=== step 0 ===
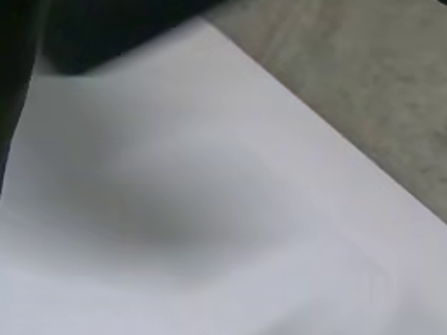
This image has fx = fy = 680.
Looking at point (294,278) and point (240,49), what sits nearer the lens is point (294,278).
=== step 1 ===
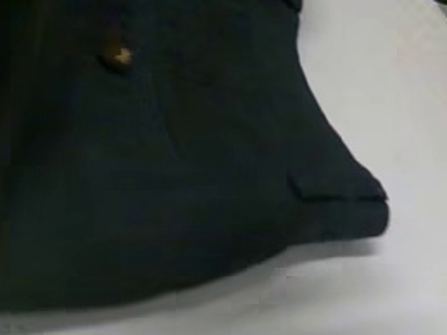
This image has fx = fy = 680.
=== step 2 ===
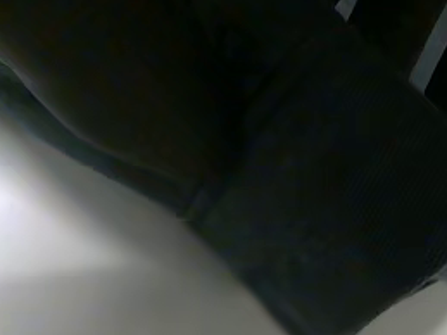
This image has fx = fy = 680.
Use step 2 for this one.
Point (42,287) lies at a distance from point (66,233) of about 0.7 inches.
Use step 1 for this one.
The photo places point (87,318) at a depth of 8.7 inches.
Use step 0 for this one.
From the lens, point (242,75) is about 27.2 inches away.
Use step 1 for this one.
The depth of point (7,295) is 8.4 inches.
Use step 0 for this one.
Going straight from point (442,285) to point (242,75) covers 11.5 inches.
